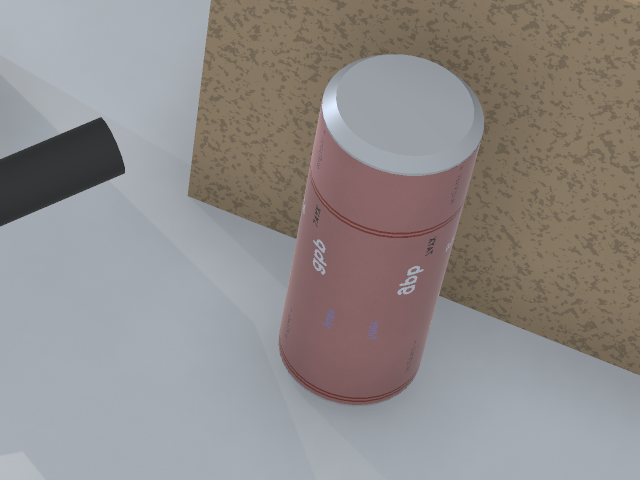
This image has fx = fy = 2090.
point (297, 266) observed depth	723 millimetres.
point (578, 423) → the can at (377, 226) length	137 millimetres.
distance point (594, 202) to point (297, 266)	106 millimetres.
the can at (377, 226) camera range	677 millimetres.
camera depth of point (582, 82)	693 millimetres.
